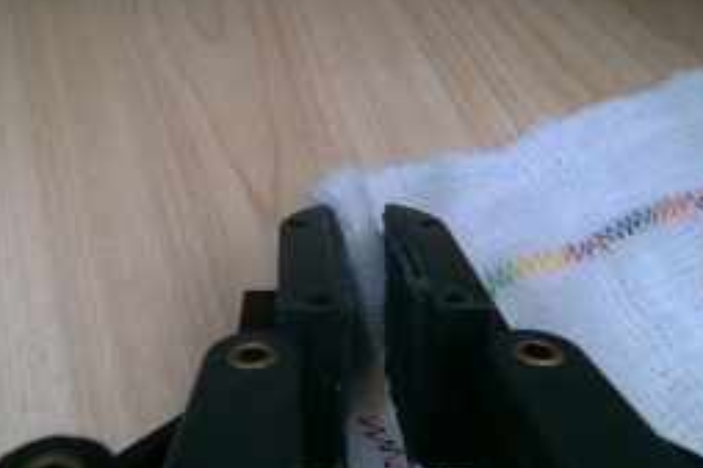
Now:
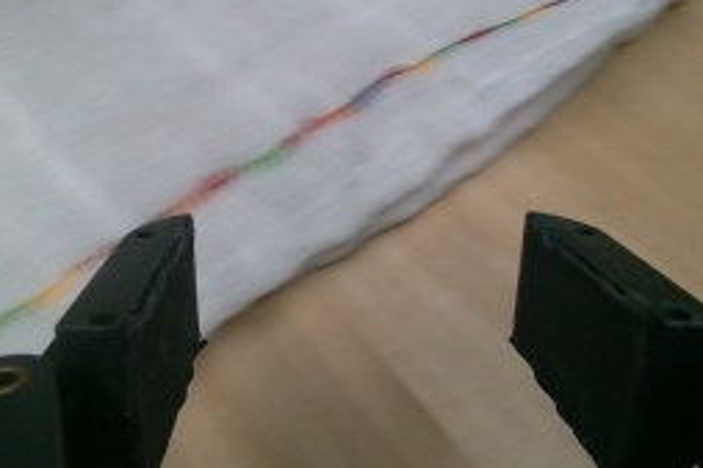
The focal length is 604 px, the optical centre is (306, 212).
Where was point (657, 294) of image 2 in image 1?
on the gripper
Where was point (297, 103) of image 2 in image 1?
out of view
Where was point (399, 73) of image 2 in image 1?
out of view
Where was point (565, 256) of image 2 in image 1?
on the gripper
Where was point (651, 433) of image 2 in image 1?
on the gripper
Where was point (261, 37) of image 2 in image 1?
out of view
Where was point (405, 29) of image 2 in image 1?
out of view
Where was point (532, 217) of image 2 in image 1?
on the gripper
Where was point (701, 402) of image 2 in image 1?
on the gripper
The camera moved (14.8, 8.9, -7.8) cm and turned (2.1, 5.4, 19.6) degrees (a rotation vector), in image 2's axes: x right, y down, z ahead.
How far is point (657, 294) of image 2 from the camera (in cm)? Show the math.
Same point in image 1: it moves with the camera, so can't triangulate
Depth by eye ≈ 7.2 cm
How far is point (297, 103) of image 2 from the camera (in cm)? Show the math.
Same point in image 1: out of view, so can't triangulate
Depth by eye ≈ 16.3 cm
